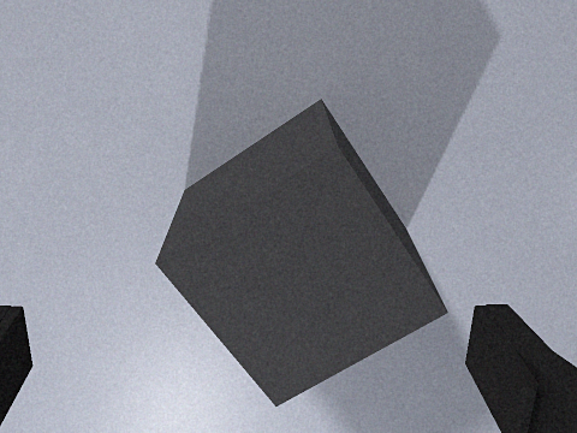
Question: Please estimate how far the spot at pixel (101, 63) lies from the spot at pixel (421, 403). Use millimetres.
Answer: 175 millimetres.

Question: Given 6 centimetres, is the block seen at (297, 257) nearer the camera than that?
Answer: No.

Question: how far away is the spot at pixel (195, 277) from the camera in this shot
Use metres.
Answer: 0.159 metres.

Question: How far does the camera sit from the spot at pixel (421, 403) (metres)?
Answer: 0.246 metres.

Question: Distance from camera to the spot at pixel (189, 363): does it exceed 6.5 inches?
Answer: Yes.

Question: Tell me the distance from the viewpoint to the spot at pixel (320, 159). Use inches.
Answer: 5.8 inches.

